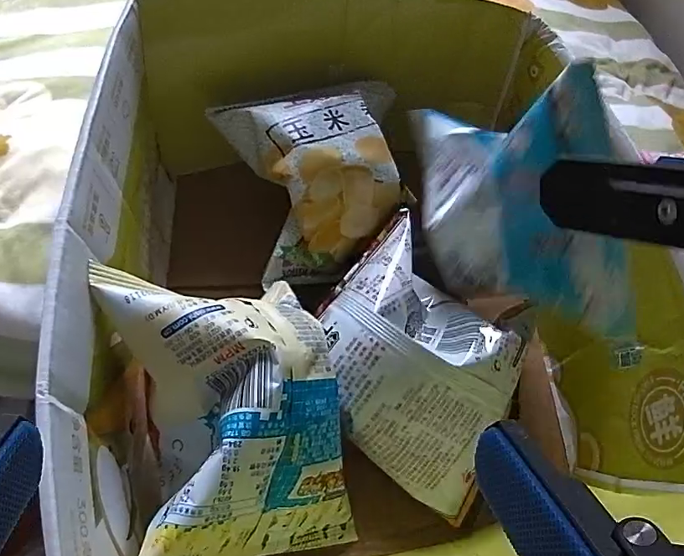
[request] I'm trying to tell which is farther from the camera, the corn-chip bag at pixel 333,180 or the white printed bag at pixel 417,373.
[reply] The corn-chip bag.
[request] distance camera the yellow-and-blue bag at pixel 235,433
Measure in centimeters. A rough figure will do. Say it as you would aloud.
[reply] Seventeen centimetres.
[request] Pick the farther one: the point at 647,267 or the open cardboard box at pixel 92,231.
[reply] The point at 647,267.
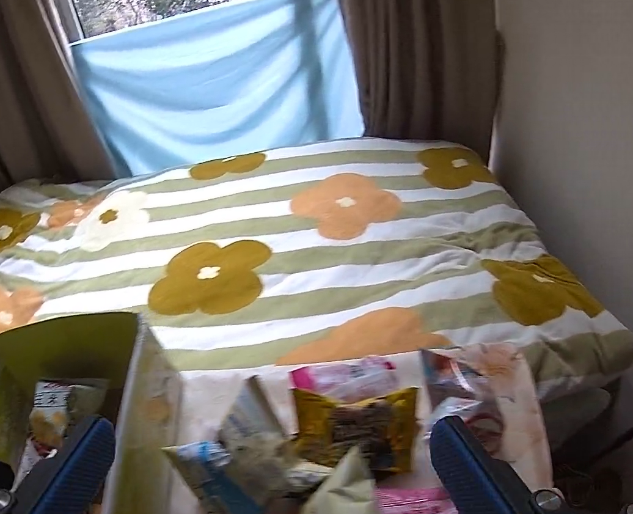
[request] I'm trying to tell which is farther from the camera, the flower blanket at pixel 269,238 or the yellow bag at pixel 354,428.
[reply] The flower blanket.
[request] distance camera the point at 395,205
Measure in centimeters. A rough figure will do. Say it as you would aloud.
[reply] Ninety-six centimetres.
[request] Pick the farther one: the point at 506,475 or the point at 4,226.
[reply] The point at 4,226.
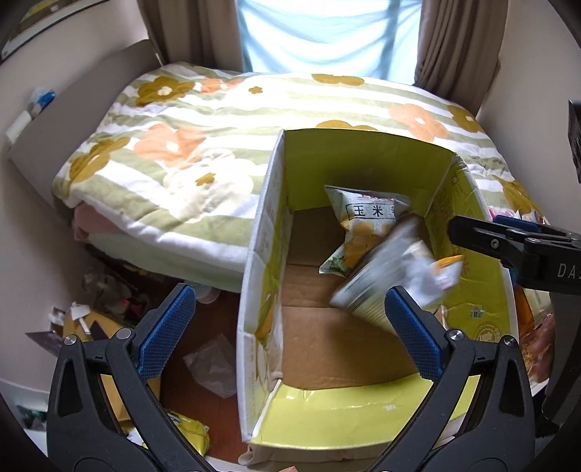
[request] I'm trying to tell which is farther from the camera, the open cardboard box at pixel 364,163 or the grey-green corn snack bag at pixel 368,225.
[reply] The open cardboard box.
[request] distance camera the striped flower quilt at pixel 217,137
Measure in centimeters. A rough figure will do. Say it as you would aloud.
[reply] Sixty-eight centimetres.
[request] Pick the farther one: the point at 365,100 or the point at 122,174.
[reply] The point at 365,100.
